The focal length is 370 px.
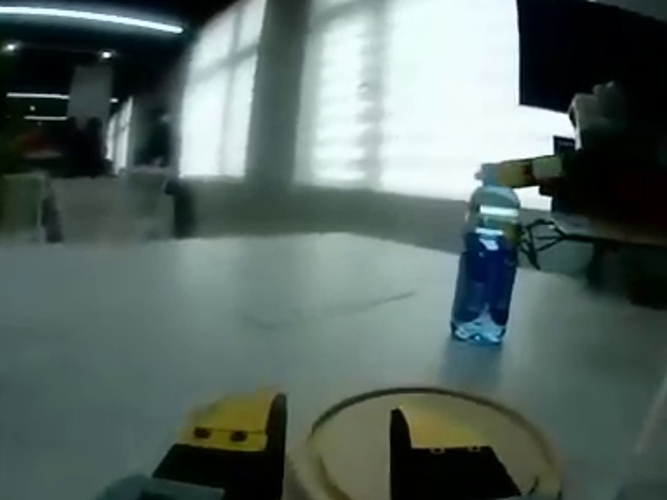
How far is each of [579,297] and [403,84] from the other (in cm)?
140.4

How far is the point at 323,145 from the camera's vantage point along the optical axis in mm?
2144

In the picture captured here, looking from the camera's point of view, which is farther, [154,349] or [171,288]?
[171,288]

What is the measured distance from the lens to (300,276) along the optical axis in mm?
719

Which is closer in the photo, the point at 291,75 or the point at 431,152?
the point at 431,152

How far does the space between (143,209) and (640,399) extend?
7.005 ft

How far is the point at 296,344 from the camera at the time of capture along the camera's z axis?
396mm

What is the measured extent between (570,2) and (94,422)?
1313mm

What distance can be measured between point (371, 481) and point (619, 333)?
490 millimetres

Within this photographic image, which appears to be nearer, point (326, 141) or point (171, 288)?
point (171, 288)

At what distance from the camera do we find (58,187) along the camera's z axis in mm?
1003

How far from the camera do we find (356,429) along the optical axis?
8.76 inches

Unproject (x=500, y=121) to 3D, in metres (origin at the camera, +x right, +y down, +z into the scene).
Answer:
(0.689, -0.534, 1.349)

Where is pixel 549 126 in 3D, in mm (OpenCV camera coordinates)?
(836, -480, 1198)

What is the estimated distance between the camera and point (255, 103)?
8.759 ft

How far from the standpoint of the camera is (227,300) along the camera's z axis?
0.524 metres

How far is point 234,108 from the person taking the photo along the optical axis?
2908 mm

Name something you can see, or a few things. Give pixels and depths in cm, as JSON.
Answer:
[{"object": "lid", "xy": [354, 448], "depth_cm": 20.3}, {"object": "bench", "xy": [96, 344], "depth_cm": 32.5}]
